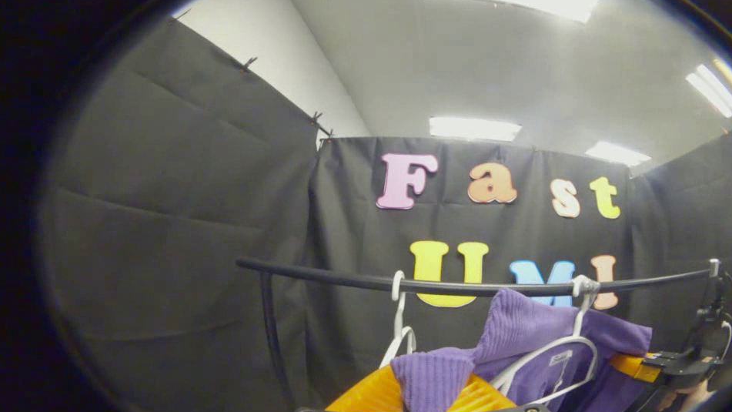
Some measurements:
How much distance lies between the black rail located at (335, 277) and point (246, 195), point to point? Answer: About 0.706 metres apart.
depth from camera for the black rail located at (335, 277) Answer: I'd say 0.340 metres.
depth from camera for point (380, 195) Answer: 1.189 metres from the camera.
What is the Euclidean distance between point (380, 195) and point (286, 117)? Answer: That's roughly 0.667 metres.
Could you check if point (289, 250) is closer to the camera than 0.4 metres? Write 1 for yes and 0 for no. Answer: 0
